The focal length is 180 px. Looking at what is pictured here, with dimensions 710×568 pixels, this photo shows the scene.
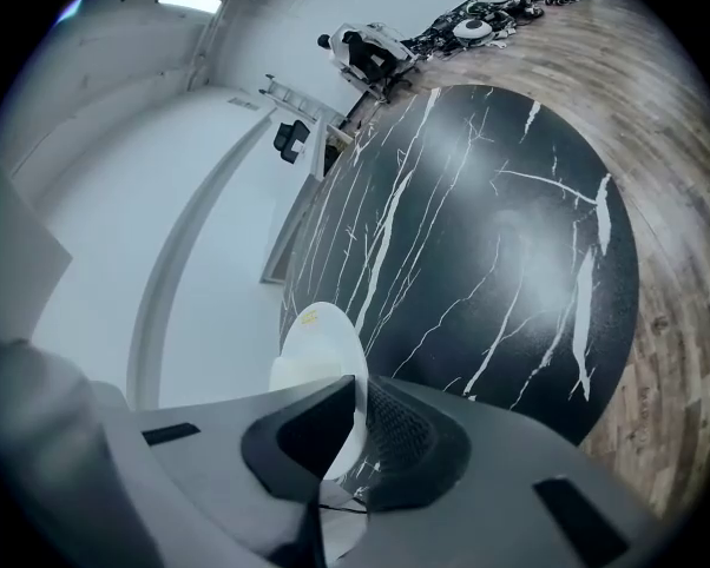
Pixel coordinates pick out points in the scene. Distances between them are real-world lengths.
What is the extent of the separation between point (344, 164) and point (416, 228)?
0.37 meters

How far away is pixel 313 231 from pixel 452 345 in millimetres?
477

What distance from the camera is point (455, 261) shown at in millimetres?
146

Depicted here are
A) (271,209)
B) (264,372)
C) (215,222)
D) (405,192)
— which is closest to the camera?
(405,192)

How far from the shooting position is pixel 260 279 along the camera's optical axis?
1.31m

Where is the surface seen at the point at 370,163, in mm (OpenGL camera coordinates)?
(30, 241, -314)

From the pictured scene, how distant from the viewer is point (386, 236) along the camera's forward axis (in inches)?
9.22

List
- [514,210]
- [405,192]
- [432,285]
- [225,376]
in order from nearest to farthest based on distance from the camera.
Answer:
[514,210] → [432,285] → [405,192] → [225,376]

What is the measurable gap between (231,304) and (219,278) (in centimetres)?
21.6

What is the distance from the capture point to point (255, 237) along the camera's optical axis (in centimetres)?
143.1

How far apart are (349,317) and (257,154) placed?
2.65 meters

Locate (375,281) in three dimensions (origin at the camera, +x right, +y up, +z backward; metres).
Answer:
(0.027, 0.004, -0.233)

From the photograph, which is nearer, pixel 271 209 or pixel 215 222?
pixel 215 222

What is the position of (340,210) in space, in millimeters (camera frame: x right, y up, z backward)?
(-34, 165, -381)

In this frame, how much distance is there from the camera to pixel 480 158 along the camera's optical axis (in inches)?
5.29

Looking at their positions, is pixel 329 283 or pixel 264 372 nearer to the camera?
pixel 329 283

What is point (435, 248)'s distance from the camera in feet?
0.55

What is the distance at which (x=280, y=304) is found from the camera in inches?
52.66

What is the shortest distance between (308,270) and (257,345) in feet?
3.14

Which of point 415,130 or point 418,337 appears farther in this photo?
point 415,130

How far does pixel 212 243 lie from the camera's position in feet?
3.87

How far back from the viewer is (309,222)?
1.850ft

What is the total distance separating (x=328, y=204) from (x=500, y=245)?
42.7cm
